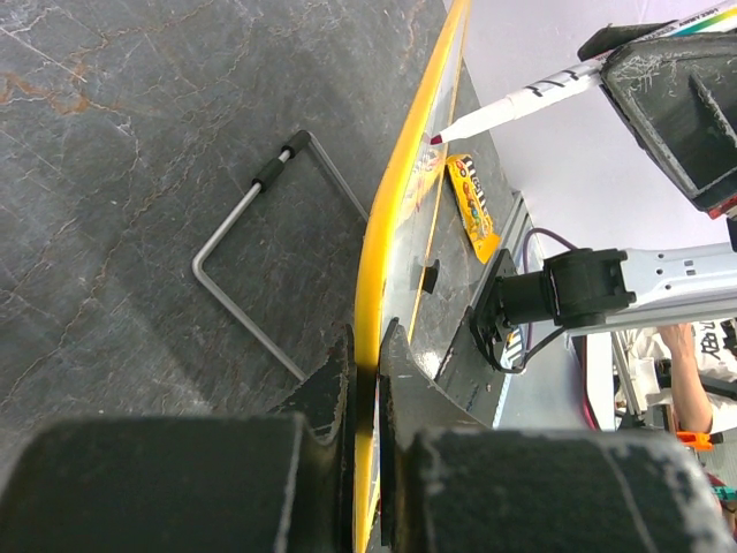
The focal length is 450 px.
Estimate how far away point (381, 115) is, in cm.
43.6
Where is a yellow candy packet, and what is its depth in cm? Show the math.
Pixel: (466, 187)
Edges: (455, 156), (490, 256)
Span in the image = √((490 − 455)² + (256 − 156)²) = 106 px
Real span ≈ 13.8 cm
Distance from the camera = focal length × real span ÷ span in the image = 450 × 13.8 ÷ 106 = 58.6 cm
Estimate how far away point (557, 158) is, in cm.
75.7
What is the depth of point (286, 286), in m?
0.29
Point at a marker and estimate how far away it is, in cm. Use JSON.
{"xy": [579, 77], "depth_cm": 16.9}
